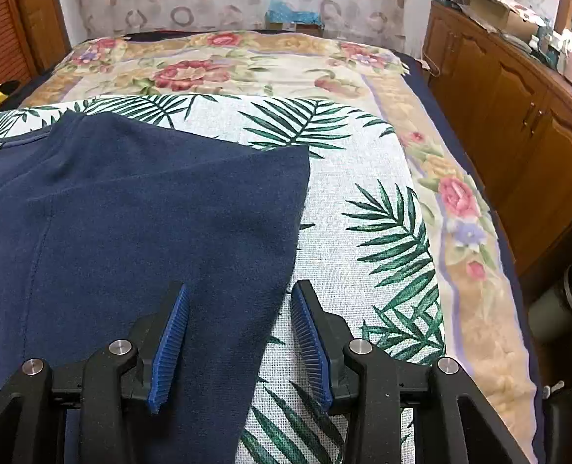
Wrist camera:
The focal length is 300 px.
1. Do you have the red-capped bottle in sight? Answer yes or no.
no
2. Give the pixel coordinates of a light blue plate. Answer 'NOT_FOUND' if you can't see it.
NOT_FOUND
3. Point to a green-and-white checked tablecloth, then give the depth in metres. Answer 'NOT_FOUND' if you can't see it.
NOT_FOUND
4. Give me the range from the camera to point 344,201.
roughly 0.165 m
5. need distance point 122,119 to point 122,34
roughly 2.064 m
